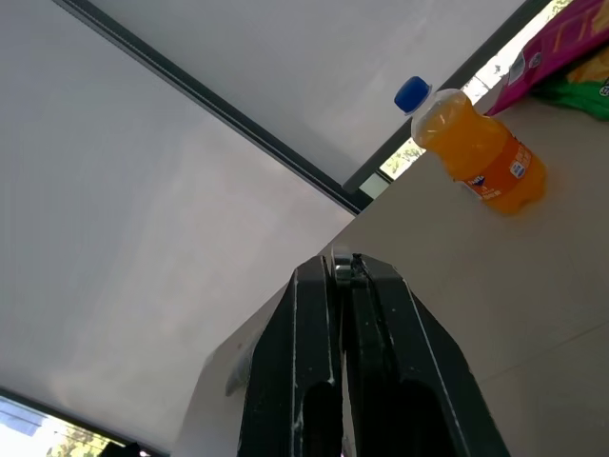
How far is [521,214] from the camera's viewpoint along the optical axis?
0.339 m

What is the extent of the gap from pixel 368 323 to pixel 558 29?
17.18 inches

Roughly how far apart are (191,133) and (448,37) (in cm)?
52.9

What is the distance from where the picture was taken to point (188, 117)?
784 millimetres

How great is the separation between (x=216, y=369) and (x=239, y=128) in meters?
0.514

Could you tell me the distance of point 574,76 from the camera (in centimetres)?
34.2

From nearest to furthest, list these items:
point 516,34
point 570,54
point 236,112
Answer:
point 570,54 < point 516,34 < point 236,112

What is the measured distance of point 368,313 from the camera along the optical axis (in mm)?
71

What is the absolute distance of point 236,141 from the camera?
2.687 ft

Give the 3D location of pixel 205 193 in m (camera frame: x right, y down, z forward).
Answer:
(-0.228, -0.082, 0.902)

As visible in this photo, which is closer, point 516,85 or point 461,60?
point 516,85

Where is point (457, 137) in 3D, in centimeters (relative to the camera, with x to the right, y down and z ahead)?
(13.7, -7.9, 32.5)

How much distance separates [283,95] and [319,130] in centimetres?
10.2

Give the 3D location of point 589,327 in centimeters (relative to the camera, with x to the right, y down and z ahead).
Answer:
(18.4, 6.4, 23.5)

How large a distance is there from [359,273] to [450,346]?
24mm

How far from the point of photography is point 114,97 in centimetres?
77.7

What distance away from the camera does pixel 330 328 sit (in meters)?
0.065

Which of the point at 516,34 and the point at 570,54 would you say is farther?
the point at 516,34

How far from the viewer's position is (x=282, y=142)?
0.810 meters

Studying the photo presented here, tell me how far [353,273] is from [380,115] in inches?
27.85

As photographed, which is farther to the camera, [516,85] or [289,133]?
[289,133]

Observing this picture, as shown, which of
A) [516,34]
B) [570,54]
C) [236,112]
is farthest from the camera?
[236,112]

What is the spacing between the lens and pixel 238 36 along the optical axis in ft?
2.240
